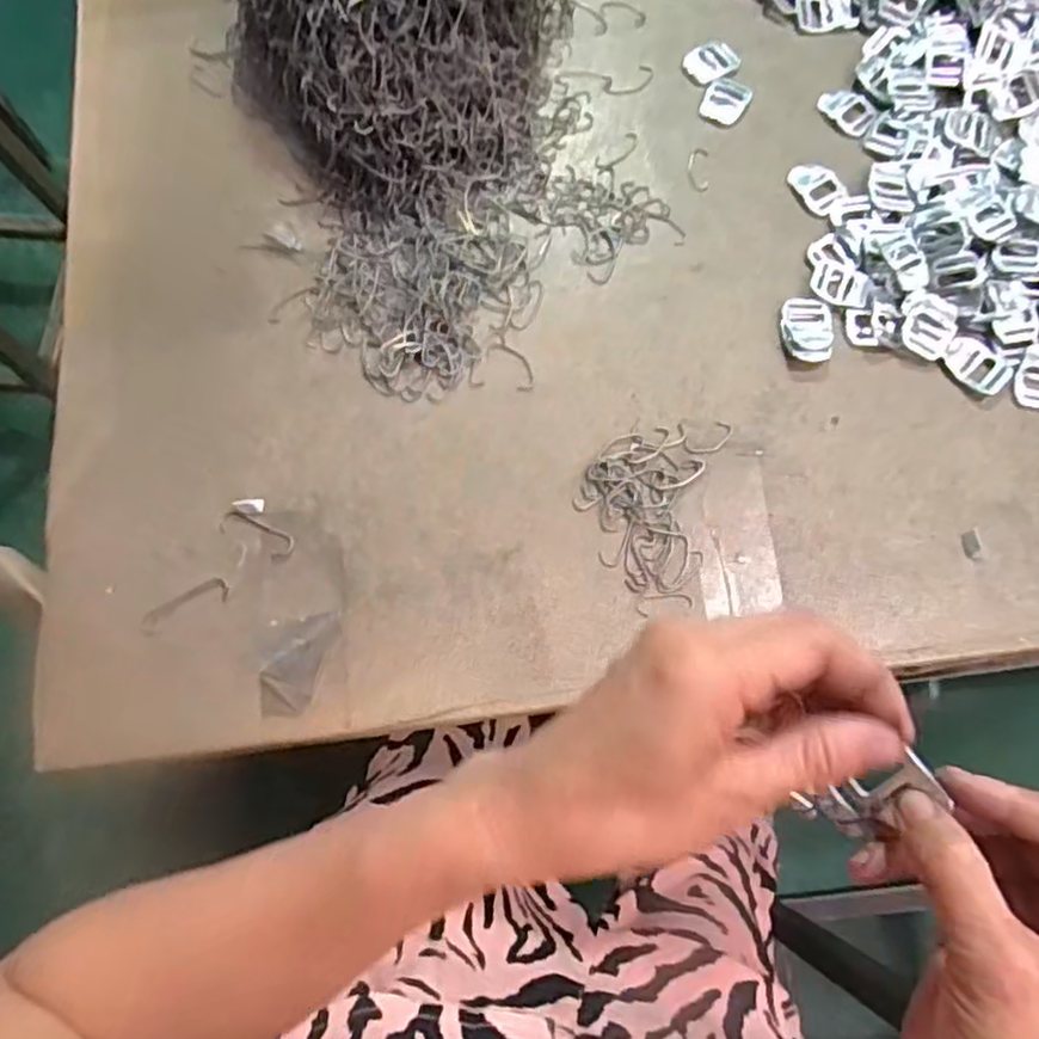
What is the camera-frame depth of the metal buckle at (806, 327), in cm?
47.9
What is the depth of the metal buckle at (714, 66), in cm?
54.7
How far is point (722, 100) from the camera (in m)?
0.532
